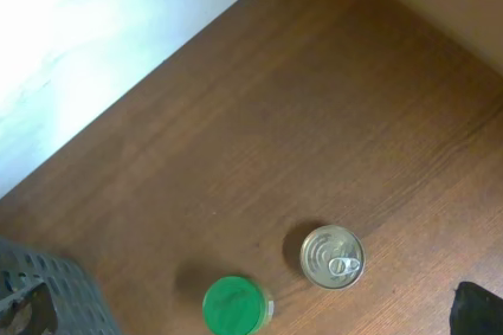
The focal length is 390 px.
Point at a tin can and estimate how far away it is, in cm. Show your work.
Position in the image: (331, 246)
Edge pixels: (332, 225), (332, 289)
Apparent span = 289 - 225 = 64 px
True span ~ 7.4 cm
Depth = focal length * true span / apparent span = 390 * 7.4 / 64 = 45.1 cm
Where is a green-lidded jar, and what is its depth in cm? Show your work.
Position in the image: (239, 305)
Edge pixels: (209, 327), (260, 288)
Apparent span = sqrt((260 - 209)**2 + (327 - 288)**2) = 64 px
True span ~ 6.9 cm
Depth = focal length * true span / apparent span = 390 * 6.9 / 64 = 42.0 cm
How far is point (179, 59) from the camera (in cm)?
63.6
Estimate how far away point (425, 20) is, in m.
0.563
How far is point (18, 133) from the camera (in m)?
0.559
